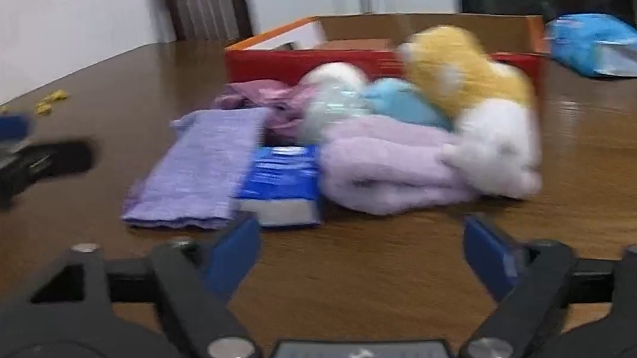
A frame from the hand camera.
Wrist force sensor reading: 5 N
So how far away from us is the blue packet near (279,181) in this picture? Reply in plain English. It's about 28 cm away.
Edge to edge, how wide is the blue packet near (279,181)? Reply in plain English. I'd put it at 5 cm.
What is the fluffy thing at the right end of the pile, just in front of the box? A yellow and white plush toy
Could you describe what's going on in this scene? A gripper with blue pads is facing a brown wooden table holding a cluster of soft items, including folded purple cloths, a plush toy and a blue and white packet. Behind them sits an open red box, with another blue package off to the right. Part of another dark device shows at the left edge.
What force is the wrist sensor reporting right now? 5 N
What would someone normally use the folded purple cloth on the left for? Wiping or drying things
